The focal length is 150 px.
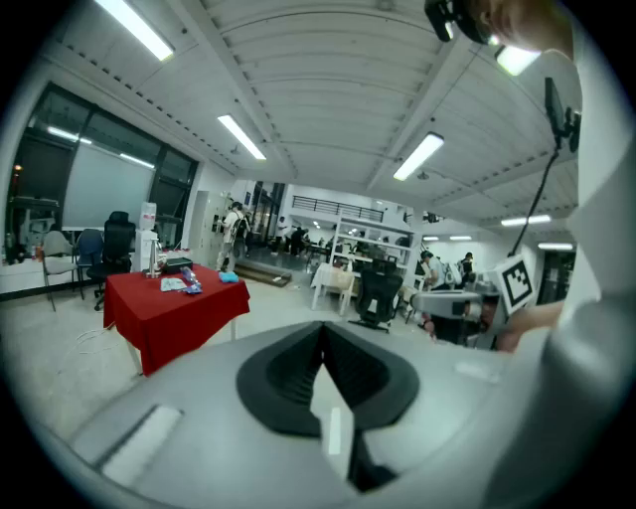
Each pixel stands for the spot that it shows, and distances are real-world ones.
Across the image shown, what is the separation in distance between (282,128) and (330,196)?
3140mm

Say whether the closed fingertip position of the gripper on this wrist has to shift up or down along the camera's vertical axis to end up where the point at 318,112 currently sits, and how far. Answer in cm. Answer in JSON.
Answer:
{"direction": "up", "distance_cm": 189.3}

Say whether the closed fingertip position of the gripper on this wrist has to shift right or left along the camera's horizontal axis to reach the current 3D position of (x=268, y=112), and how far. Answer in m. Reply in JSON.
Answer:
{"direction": "left", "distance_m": 0.727}

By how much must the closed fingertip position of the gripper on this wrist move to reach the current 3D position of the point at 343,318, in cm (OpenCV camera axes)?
(42.4, 115.6, 230.9)

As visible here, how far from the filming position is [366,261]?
10.914 feet

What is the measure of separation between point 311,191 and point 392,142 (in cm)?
360.8

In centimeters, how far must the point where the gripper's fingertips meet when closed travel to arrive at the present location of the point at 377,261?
174.5

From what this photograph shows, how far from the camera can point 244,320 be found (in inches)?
71.02

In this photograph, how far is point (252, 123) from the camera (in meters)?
1.905

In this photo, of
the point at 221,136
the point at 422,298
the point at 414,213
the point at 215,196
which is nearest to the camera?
the point at 422,298

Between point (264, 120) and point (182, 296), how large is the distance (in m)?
2.419

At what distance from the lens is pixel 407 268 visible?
3.475 metres

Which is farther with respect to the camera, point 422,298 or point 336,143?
point 336,143

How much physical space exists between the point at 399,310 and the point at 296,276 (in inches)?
107.46

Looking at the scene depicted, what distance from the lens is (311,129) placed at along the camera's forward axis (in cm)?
201.3

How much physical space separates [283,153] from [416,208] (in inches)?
143.25

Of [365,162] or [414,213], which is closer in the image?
[365,162]

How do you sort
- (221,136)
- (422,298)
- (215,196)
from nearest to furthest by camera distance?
(422,298) → (221,136) → (215,196)

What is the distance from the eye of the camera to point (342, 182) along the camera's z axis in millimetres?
3818

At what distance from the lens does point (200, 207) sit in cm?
279.6

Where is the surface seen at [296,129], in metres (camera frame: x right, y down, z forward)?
(-0.352, -1.938, 2.054)

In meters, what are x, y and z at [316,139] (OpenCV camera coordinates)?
(-0.030, -1.887, 2.261)

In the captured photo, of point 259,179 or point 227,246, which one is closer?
point 227,246

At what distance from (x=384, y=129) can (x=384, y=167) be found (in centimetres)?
75.8

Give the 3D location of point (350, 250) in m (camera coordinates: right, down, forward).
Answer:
(0.784, 0.036, 3.611)

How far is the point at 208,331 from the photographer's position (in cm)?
72.9

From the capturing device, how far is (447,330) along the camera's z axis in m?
0.179
